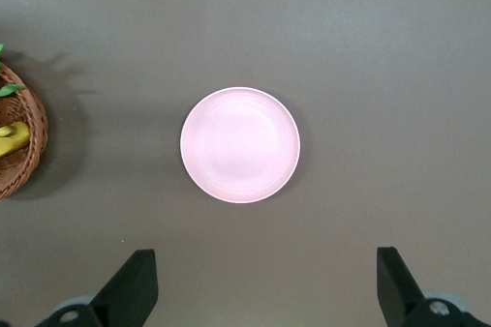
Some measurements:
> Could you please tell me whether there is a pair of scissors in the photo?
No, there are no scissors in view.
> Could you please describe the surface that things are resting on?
A plain, smooth grey surface
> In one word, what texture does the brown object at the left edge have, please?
Woven
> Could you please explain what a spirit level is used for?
A spirit level is used to check whether a surface is perfectly horizontal or vertical.
> From this photo, how wide is the pink plate seen at (239, 143)? Use centimeters.
19.7 cm
